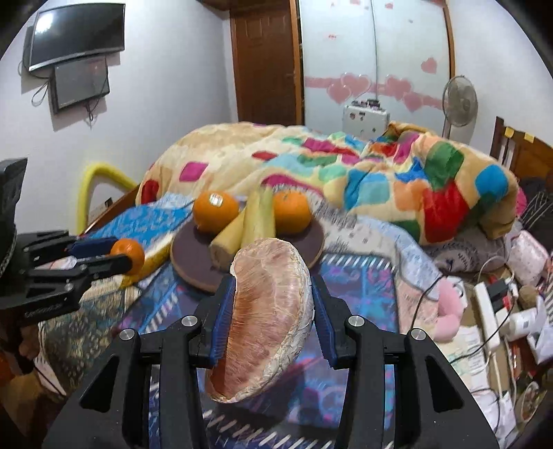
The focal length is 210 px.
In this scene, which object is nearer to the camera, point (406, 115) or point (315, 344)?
point (315, 344)

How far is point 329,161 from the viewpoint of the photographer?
0.614m

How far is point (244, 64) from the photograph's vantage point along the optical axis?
210.4 cm

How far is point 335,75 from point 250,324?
209.8 cm

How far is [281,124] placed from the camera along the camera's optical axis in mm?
2486

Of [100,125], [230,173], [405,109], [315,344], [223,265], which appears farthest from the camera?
[405,109]

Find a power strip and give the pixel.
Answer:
[487,307]

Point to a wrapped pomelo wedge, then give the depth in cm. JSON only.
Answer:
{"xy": [268, 321], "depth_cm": 9.5}

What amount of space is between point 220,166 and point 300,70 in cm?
162.3

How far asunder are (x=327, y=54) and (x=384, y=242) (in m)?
1.983

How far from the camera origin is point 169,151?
72.7 centimetres

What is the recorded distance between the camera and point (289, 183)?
45.6 centimetres

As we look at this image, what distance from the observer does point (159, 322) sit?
7.19 inches

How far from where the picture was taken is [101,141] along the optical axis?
95.4cm

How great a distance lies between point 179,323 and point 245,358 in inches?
1.44

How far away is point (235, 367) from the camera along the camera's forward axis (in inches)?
3.35

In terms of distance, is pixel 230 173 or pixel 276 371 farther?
pixel 230 173

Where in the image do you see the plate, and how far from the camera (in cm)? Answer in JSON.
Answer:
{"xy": [187, 256], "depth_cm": 25.0}

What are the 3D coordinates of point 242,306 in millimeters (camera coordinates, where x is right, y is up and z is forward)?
(-14, -41, 106)

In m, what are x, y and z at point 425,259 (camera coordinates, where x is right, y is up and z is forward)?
(0.344, -0.068, 0.378)
